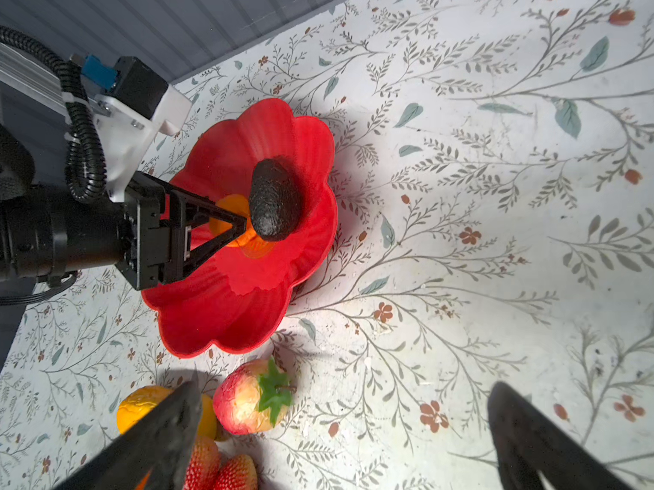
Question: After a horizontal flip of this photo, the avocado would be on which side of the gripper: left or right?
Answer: right

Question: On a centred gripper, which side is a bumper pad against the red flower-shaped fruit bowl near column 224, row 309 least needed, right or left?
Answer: right

